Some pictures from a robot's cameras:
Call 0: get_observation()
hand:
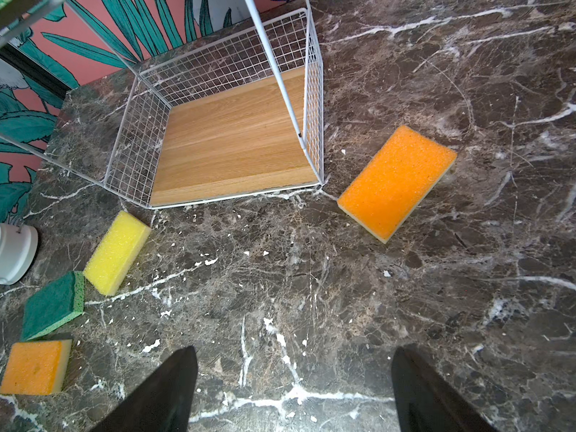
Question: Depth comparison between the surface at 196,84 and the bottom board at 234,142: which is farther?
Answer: The surface at 196,84

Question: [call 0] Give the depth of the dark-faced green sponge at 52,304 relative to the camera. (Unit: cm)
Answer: 40.6 cm

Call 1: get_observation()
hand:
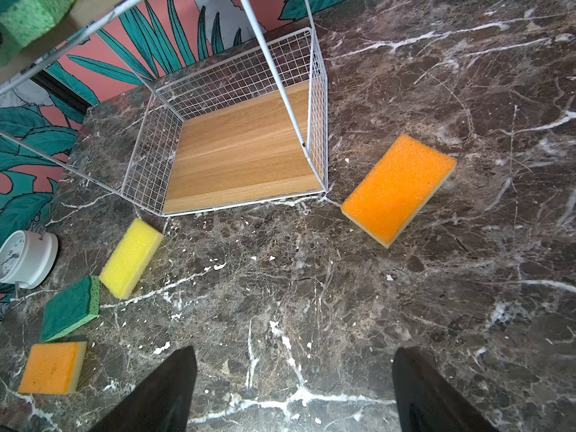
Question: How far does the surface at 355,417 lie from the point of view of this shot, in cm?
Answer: 23.3 cm

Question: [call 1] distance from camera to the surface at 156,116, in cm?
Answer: 57.7 cm

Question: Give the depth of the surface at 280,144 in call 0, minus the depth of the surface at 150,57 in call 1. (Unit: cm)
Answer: -27.9 cm

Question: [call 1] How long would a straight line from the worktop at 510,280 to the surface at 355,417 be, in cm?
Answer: 19.5 cm

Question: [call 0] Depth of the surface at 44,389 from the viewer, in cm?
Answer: 35.4 cm

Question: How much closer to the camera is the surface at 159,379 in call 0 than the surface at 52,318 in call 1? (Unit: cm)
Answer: 36.2 cm

